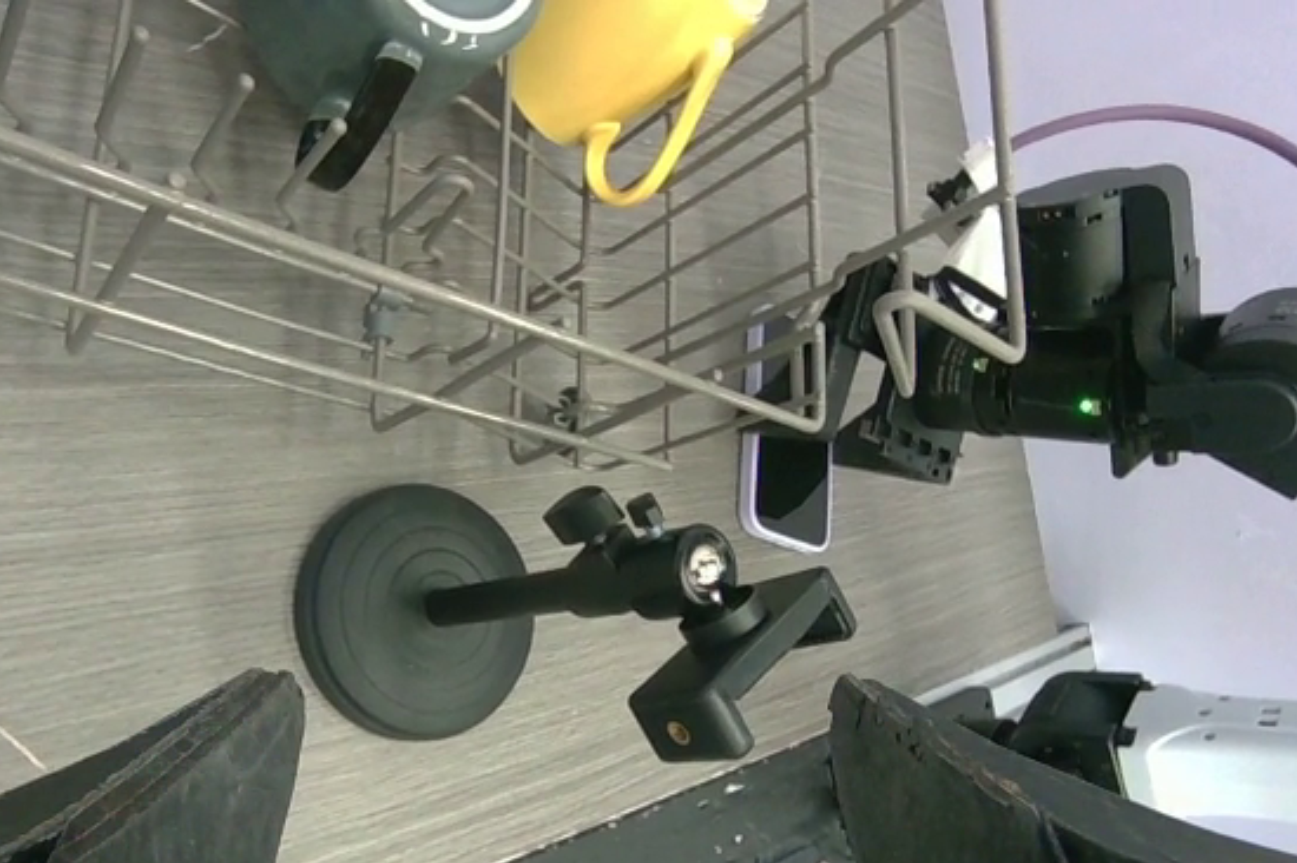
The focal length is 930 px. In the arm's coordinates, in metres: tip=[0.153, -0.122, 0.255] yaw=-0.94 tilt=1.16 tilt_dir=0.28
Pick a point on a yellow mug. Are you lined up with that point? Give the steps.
Yellow mug: at (595, 64)
Where the gripper would land if it went straight down: (153, 707)
Offset right in the picture ≈ 0.134 m
Offset up in the picture ≈ 0.270 m
Picture right, in the arm's axes = (cos(yaw), sin(yaw)) = (cos(-0.94), sin(-0.94)) = (0.590, -0.808)
Picture up, in the arm's axes = (-sin(yaw), cos(yaw)) = (0.808, 0.590)
Move = offset right * picture right + offset up * picture up = 0.134 * (0.590, -0.808) + 0.270 * (0.808, 0.590) = (0.297, 0.051) m
Goal = tip + move = (0.153, -0.122) + (0.297, 0.051) = (0.450, -0.071) m
Distance to move = sqrt(0.297^2 + 0.051^2) = 0.301 m
Lined up (within 0.02 m)? 0.301 >= 0.02, so no
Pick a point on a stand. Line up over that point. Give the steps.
Stand: at (418, 600)
Where the gripper would land if it went straight down: (153, 707)
Offset right in the picture ≈ 0.099 m
Offset up in the picture ≈ 0.046 m
Picture right, in the arm's axes = (cos(yaw), sin(yaw)) = (cos(-0.94), sin(-0.94)) = (0.590, -0.808)
Picture up, in the arm's axes = (-sin(yaw), cos(yaw)) = (0.808, 0.590)
Move = offset right * picture right + offset up * picture up = 0.099 * (0.590, -0.808) + 0.046 * (0.808, 0.590) = (0.096, -0.053) m
Goal = tip + move = (0.153, -0.122) + (0.096, -0.053) = (0.249, -0.175) m
Distance to move = sqrt(0.096^2 + (-0.053)^2) = 0.110 m
Lined up before moving (within 0.02 m)? 0.110 >= 0.02, so no
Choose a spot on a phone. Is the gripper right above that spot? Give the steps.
Phone: at (784, 472)
Where the gripper would land if it went straight down: (153, 707)
Offset right in the picture ≈ 0.354 m
Offset up in the picture ≈ 0.145 m
Picture right, in the arm's axes = (cos(yaw), sin(yaw)) = (cos(-0.94), sin(-0.94)) = (0.590, -0.808)
Picture up, in the arm's axes = (-sin(yaw), cos(yaw)) = (0.808, 0.590)
Move = offset right * picture right + offset up * picture up = 0.354 * (0.590, -0.808) + 0.145 * (0.808, 0.590) = (0.326, -0.200) m
Goal = tip + move = (0.153, -0.122) + (0.326, -0.200) = (0.479, -0.322) m
Distance to move = sqrt(0.326^2 + (-0.200)^2) = 0.382 m
Lined up (within 0.02 m)? 0.382 >= 0.02, so no
